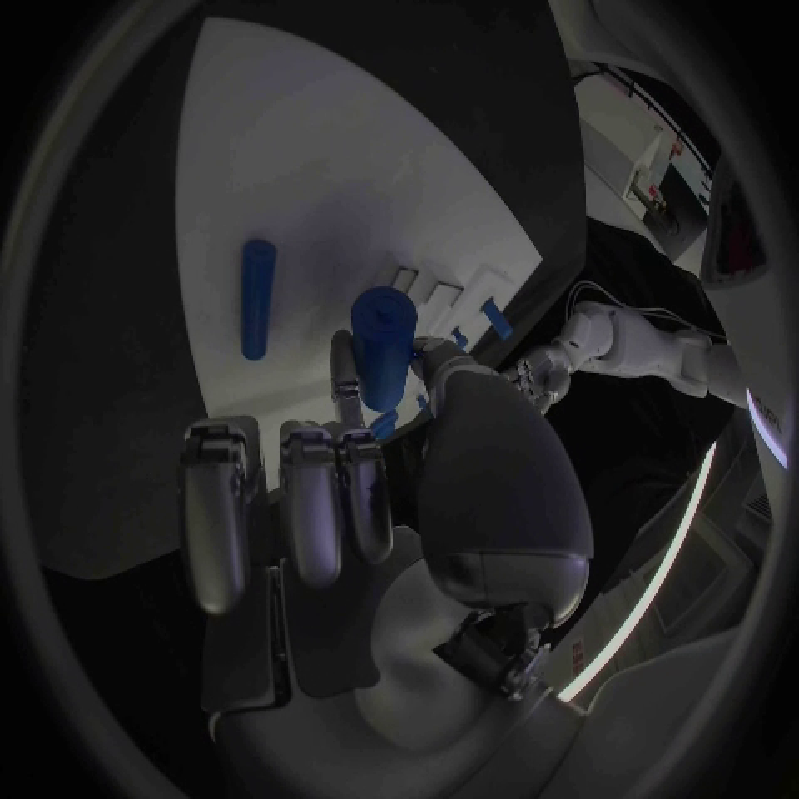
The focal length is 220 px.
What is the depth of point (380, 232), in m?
0.105
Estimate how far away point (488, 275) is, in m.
0.198
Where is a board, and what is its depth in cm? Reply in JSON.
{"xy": [352, 150], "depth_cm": 6.8}
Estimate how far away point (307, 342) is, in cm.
13.5
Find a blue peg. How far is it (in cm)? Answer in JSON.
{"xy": [257, 297], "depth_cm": 7.9}
